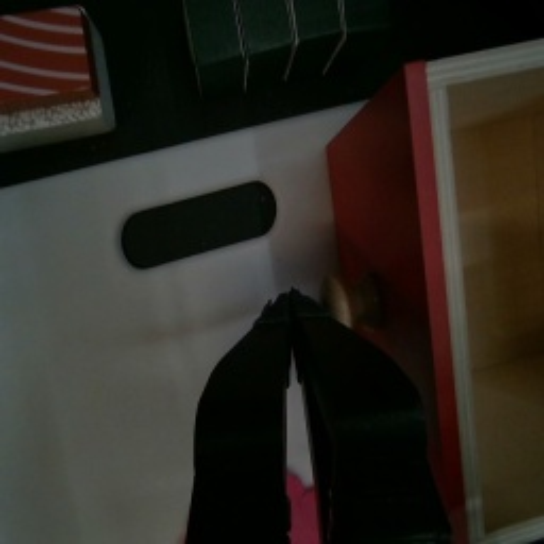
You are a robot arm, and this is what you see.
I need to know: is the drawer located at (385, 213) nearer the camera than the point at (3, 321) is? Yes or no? Yes
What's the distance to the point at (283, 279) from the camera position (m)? Roughly 0.189 meters from the viewpoint.
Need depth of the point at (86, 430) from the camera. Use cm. Roughly 18.0 centimeters from the viewpoint.
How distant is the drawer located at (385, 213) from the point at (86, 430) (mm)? 174 millimeters or so.
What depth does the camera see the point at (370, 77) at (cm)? Its depth is about 19.2 centimeters.
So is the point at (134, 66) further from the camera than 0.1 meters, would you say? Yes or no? Yes
